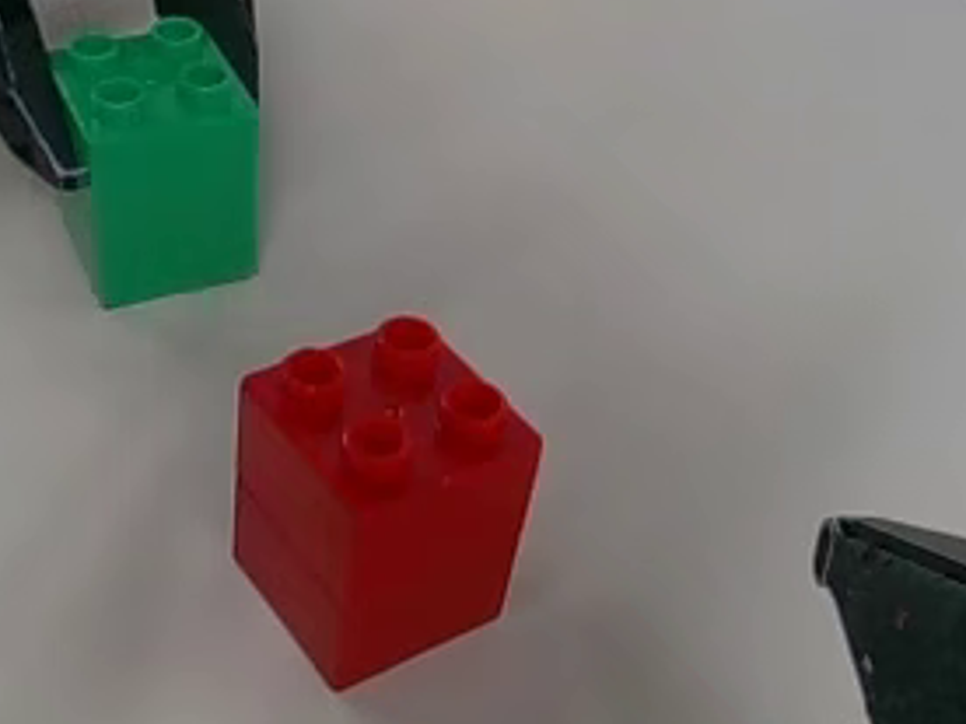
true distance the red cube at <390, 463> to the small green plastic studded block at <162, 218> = 0.095m
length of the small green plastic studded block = 0.048m
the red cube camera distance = 0.178m
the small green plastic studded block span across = 0.030m
